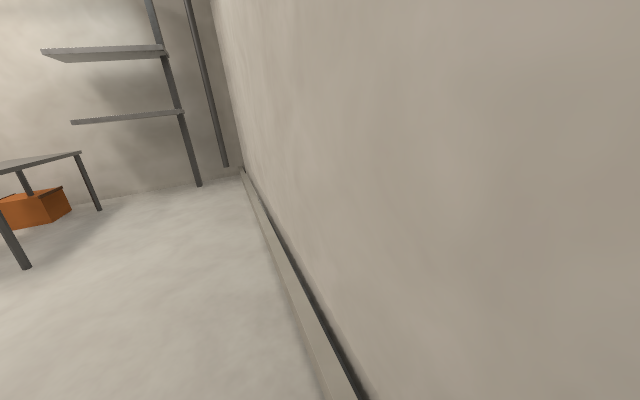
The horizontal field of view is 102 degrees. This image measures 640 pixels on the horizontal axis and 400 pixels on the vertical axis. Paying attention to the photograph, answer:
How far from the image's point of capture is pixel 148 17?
3.615 metres

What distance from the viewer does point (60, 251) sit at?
95.11 inches

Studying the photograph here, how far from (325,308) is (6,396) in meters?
1.390

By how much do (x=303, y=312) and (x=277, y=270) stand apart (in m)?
0.528

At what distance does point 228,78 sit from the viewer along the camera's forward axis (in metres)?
3.654

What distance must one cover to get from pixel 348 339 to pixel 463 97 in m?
0.886

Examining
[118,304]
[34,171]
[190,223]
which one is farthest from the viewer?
[34,171]

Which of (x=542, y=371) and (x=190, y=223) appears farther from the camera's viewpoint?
(x=190, y=223)

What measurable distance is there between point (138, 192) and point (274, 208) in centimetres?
331.0

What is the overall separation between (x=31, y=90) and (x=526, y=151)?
5261mm

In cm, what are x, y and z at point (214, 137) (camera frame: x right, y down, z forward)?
(-175.0, -103.7, 433.3)

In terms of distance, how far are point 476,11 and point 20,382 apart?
1.998 metres

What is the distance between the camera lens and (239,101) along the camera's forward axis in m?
2.857

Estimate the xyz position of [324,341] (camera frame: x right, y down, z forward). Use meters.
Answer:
(0.017, 0.544, 1.005)

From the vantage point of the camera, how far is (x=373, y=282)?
24.68 inches

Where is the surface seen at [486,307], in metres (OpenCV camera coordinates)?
(0.209, 0.135, 0.328)

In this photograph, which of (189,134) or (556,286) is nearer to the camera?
(556,286)

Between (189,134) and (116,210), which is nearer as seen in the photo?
(116,210)

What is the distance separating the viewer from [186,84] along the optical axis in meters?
3.989

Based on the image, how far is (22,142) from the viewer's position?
11.567 ft

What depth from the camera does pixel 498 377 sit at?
33.4 centimetres

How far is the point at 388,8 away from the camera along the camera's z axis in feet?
1.229

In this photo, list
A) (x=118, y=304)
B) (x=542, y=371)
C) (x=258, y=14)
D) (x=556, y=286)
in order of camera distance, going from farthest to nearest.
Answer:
(x=118, y=304) > (x=258, y=14) > (x=542, y=371) > (x=556, y=286)
